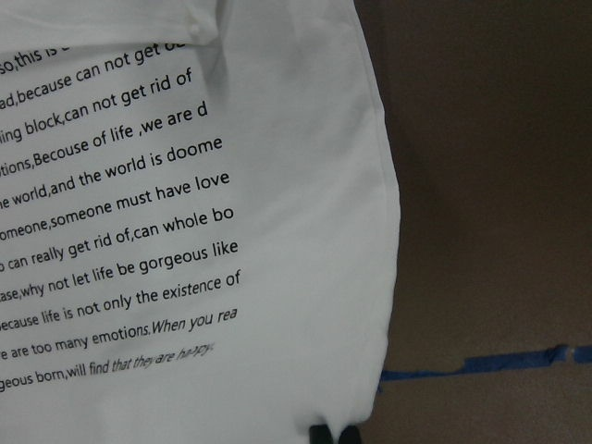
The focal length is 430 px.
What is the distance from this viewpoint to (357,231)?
261 mm

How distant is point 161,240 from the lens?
285 millimetres

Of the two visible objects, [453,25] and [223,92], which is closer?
[453,25]

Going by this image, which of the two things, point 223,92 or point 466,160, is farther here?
point 223,92

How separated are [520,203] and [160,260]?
0.740 feet

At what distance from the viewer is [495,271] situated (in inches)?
9.89

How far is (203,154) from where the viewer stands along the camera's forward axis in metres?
0.273

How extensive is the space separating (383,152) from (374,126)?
16 mm

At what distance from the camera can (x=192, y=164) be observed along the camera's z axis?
0.275 metres

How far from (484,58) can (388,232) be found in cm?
11.1

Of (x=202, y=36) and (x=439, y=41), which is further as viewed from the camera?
(x=202, y=36)

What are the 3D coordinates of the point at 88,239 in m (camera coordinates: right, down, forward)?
(-0.144, 0.013, 0.295)

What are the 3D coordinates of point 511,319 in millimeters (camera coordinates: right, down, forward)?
(127, 59, 253)

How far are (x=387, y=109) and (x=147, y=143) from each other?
15.4 cm

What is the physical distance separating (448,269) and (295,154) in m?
0.115

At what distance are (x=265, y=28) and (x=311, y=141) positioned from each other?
0.072 m

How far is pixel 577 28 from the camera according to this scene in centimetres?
22.6

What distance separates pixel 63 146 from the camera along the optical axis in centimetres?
29.1

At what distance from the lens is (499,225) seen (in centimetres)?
24.8

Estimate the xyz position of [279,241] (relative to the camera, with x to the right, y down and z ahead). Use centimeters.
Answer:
(-1.1, 1.3, 27.1)

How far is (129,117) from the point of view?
11.03 inches
